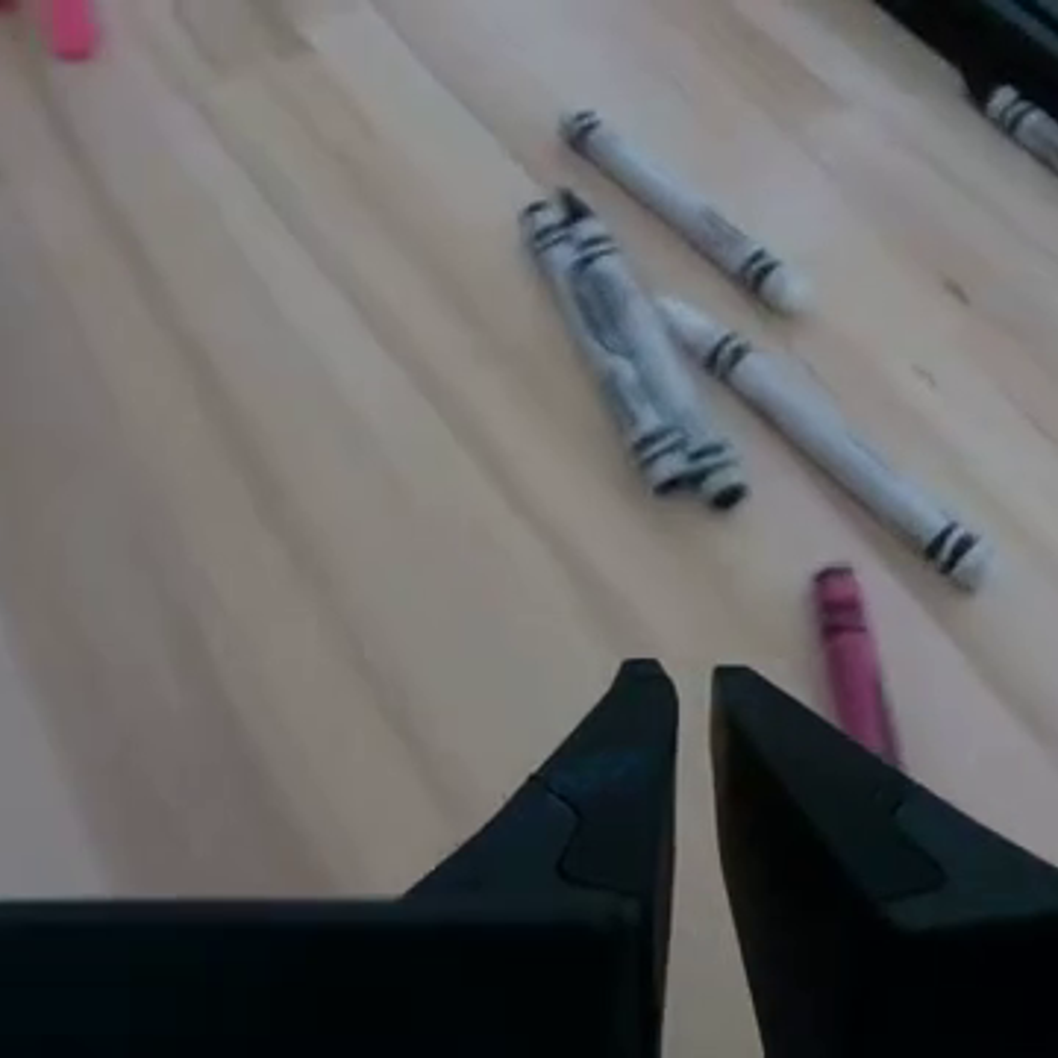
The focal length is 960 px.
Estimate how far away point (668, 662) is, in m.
0.17
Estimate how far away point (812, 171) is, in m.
0.24
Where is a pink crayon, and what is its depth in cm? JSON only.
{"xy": [850, 656], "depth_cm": 17.2}
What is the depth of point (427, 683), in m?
0.17
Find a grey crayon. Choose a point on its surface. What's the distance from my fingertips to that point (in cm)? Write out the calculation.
Where the fingertips would meet: pixel (704, 700), depth ~ 10.9 cm
Grey crayon: pixel (780, 392), depth ~ 20.0 cm
Forward = object depth - fingertip depth = 20.0 - 10.9 = 9.1 cm
Right of the fingertips ~ 2.5 cm
Down from the fingertips ~ -4.9 cm
Straight-line distance = sqrt(forward**2 + right**2 + down**2) = sqrt(9.1**2 + 2.5**2 + (-4.9)**2) = 10.6 cm
